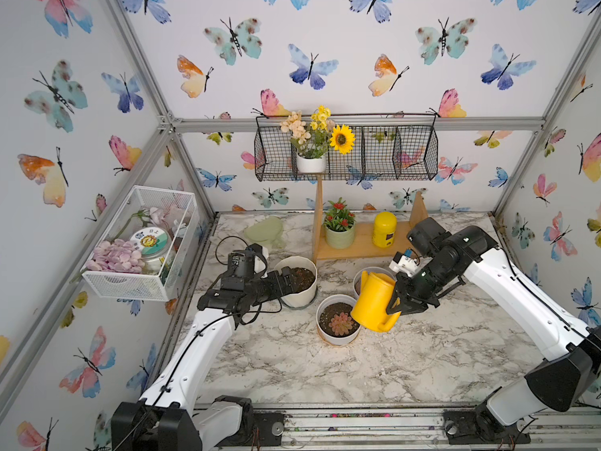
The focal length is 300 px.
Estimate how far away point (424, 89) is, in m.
0.896
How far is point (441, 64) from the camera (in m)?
0.842
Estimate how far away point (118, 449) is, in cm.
39.1
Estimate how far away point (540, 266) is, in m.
1.039
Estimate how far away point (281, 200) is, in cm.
123.3
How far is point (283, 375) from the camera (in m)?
0.839
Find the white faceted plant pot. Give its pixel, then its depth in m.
(303, 271), 0.961 m
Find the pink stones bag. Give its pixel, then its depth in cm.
(118, 255), 60.6 cm
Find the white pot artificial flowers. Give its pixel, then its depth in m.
(311, 143), 0.957 m
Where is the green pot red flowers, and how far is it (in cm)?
(339, 222), 93.8 cm
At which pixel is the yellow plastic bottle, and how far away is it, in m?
(385, 223), 0.960 m
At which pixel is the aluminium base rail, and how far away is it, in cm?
(306, 426), 76.7 cm
